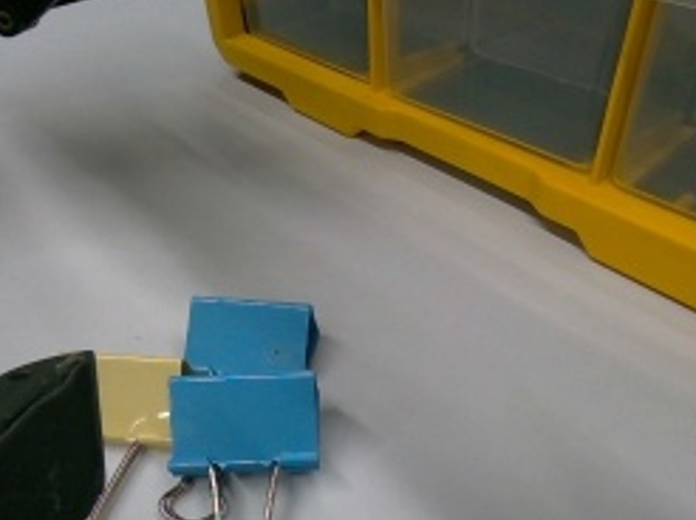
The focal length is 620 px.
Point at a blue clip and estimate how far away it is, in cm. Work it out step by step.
Location: (244, 416)
Edge pixels: (172, 425), (317, 421)
Size in pixels = √((317 − 172)² + (425 − 421)²) = 145 px
True size ≈ 4.0 cm
Distance = focal length × true size ÷ size in pixels = 620 × 4.0 ÷ 145 = 17.1 cm
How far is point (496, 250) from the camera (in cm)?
24.2
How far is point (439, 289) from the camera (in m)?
0.23
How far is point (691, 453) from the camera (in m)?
0.17
